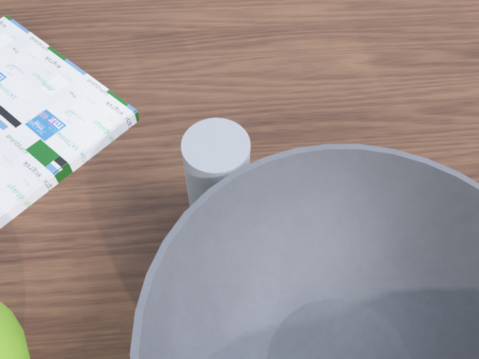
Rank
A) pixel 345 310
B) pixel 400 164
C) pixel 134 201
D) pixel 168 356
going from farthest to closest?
pixel 134 201 > pixel 345 310 > pixel 400 164 > pixel 168 356

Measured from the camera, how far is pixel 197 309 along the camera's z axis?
0.713 ft

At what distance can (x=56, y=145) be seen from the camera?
29.1 cm

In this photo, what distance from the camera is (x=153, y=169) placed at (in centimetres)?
29.3

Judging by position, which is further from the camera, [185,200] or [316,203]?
[185,200]

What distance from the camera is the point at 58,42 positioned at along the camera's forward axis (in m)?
0.354

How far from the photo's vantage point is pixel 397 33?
0.363 meters

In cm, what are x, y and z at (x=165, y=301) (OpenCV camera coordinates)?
(-3.0, 5.0, 19.9)

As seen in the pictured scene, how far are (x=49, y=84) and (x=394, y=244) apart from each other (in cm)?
23.4

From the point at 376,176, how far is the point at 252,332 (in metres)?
0.095

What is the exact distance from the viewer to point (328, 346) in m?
0.233

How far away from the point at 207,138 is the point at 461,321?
145 millimetres

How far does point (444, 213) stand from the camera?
0.745 feet

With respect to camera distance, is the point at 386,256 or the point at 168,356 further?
the point at 386,256

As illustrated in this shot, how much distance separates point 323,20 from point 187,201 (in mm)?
185

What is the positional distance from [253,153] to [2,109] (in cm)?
15.9

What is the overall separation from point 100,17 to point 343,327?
0.922 ft

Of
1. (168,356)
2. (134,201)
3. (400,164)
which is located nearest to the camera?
(168,356)

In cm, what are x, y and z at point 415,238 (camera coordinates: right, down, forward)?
(8.6, 2.9, 23.9)

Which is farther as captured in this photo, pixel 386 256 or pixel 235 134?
pixel 386 256

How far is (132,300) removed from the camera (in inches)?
9.79

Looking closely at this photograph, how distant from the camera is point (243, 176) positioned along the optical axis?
0.706 feet

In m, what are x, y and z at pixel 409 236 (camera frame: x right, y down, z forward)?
(0.083, 0.028, 0.240)
